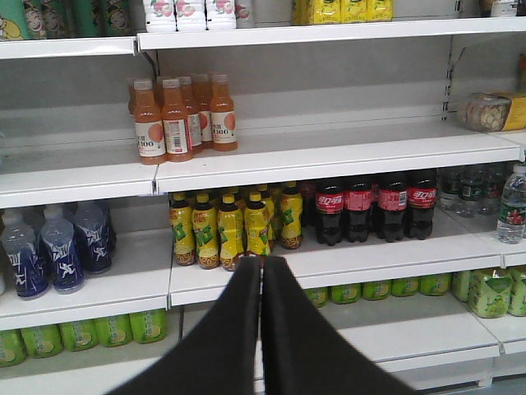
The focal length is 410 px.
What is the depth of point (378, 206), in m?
1.177
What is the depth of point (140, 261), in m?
1.155
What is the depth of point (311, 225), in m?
1.273
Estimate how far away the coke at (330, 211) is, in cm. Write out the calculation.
Physical size ≈ 6.9 cm
Edge pixels: (316, 211), (341, 211)
Size in the image = 341 − 316 = 25 px
Depth = focal length × physical size ÷ size in the image = 410 × 6.9 ÷ 25 = 113.2 cm
